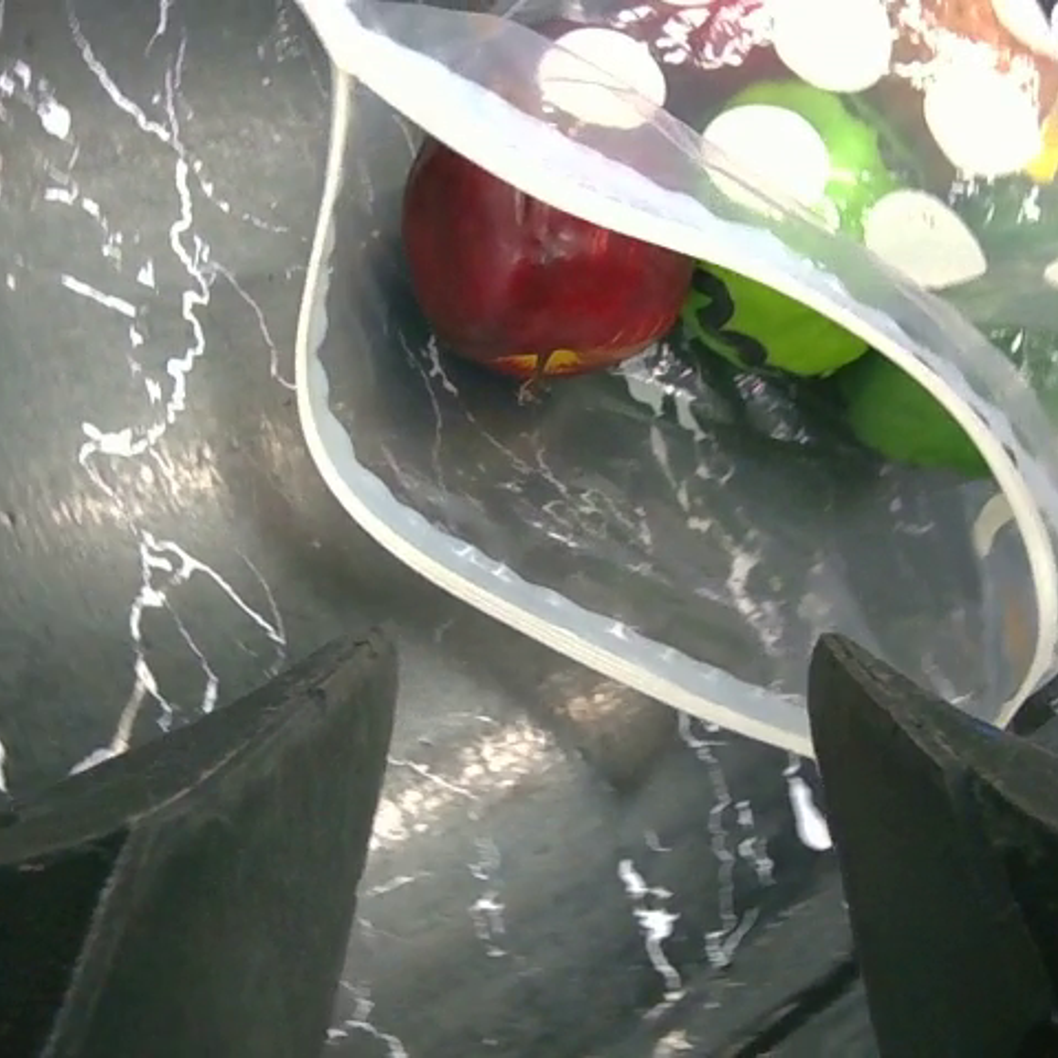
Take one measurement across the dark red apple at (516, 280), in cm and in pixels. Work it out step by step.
Physical size ≈ 6.6 cm
Opposite edges: (403, 227), (651, 343)
Apparent size = √((651 - 403)² + (343 - 227)²) = 274 px
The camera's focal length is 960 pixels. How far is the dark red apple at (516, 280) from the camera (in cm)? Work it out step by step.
Depth = focal length · physical size / apparent size = 960 · 6.6 / 274 = 23.1 cm
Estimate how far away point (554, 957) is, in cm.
26.6
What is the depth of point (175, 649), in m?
0.231
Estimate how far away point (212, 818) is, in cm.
8.2
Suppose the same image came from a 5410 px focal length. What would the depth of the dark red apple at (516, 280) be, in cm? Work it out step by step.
Depth = focal length · physical size / apparent size = 5410 · 6.6 / 274 = 130.3 cm
